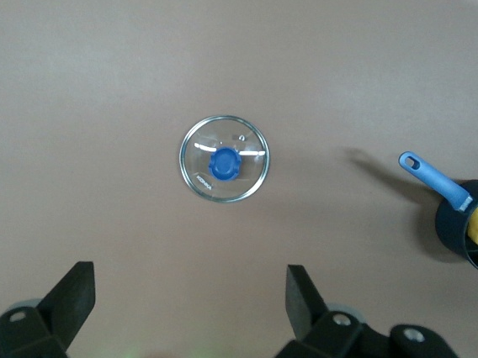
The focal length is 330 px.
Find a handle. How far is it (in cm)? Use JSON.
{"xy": [411, 162], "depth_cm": 58.3}
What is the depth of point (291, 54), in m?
0.609
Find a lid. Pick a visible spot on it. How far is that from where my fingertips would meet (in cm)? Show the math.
Where the fingertips would meet: pixel (190, 283), depth ~ 16.4 cm
Lid: pixel (224, 156), depth ~ 57.8 cm
Ahead = object depth - fingertip depth = 57.8 - 16.4 = 41.4 cm
Right of the fingertips ~ 3.3 cm
Down from the fingertips ~ -6.8 cm
Total distance = sqrt(ahead**2 + right**2 + down**2) = sqrt(41.4**2 + 3.3**2 + (-6.8)**2) = 42.1 cm
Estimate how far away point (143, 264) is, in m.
0.672
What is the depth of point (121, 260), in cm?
67.1
